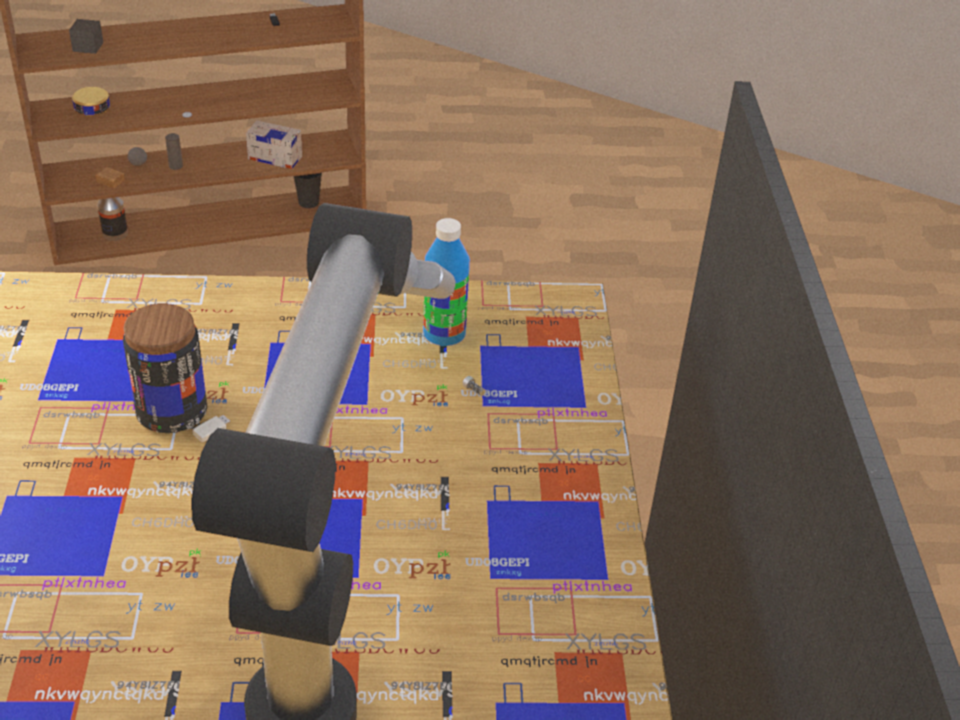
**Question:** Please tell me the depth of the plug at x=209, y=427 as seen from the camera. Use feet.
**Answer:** Approximately 5.2 feet.

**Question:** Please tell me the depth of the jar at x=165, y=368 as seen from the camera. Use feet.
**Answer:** Approximately 5.0 feet.

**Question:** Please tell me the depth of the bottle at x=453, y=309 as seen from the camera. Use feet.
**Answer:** Approximately 5.5 feet.

